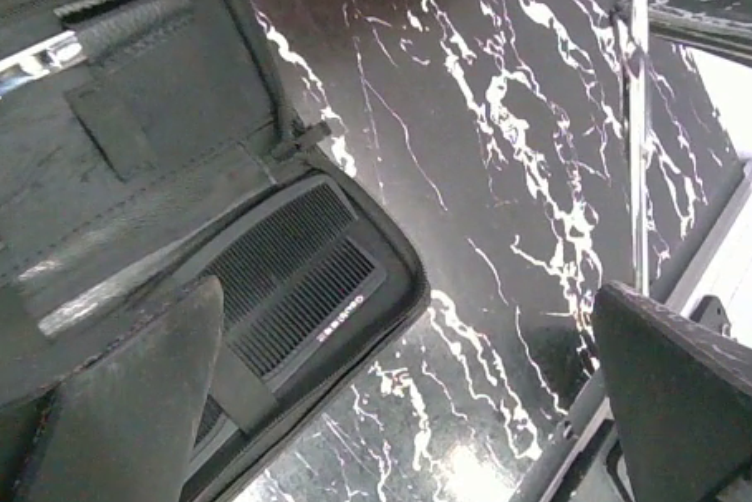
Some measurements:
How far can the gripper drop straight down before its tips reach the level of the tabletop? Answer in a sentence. The tool tip's height over the tabletop is 17.4 cm.
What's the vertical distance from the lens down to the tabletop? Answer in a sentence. The camera is 29.4 cm above the tabletop.
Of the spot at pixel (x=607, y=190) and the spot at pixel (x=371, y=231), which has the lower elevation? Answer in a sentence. The one that's lower is the spot at pixel (x=607, y=190).
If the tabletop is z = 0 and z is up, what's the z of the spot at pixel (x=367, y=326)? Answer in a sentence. Measured up from the tabletop, the spot at pixel (x=367, y=326) is at 3.5 cm.
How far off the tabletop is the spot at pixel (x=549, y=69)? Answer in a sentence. The spot at pixel (x=549, y=69) is 0.0 cm above the tabletop.
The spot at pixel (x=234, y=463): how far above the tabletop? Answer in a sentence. The spot at pixel (x=234, y=463) is 4.0 cm above the tabletop.
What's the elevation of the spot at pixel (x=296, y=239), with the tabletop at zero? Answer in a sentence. The spot at pixel (x=296, y=239) is 2.1 cm above the tabletop.
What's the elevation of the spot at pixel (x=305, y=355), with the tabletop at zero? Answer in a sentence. Relative to the tabletop, the height of the spot at pixel (x=305, y=355) is 3.4 cm.
